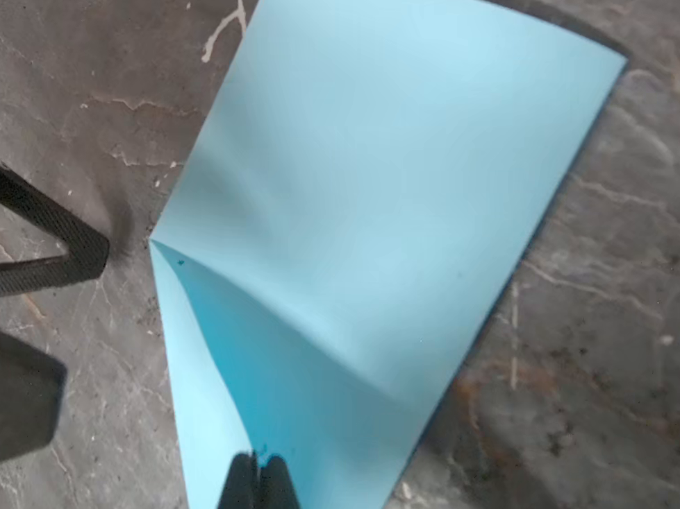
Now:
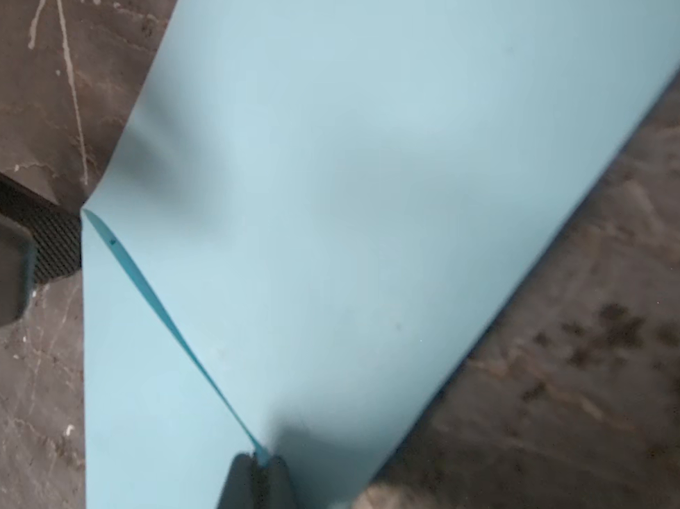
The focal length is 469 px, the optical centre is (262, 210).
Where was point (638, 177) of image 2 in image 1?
out of view
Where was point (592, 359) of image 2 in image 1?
out of view
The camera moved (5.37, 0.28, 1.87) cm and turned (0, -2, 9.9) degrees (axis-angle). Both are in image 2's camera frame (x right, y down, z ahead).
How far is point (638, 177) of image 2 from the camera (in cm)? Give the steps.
Match in image 1: out of view, so can't triangulate
Depth ≈ 6.7 cm
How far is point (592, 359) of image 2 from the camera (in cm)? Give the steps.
Match in image 1: out of view, so can't triangulate
Depth ≈ 6.9 cm
